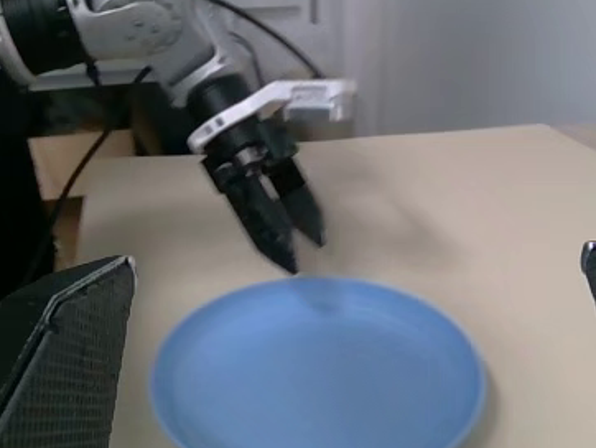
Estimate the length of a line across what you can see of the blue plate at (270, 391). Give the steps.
Physical span ≈ 17.8 cm
Edge pixels: (152, 391), (486, 391)
Span in the image = 486 - 152 = 334 px
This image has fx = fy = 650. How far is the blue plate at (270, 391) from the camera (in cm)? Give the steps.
Depth = focal length * physical span / span in the image = 650 * 17.8 / 334 = 34.6 cm
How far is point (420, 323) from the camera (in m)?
0.407
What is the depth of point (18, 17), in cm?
39.0
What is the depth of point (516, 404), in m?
0.361
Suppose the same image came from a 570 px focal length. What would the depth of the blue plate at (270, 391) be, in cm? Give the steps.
Depth = focal length * physical span / span in the image = 570 * 17.8 / 334 = 30.4 cm
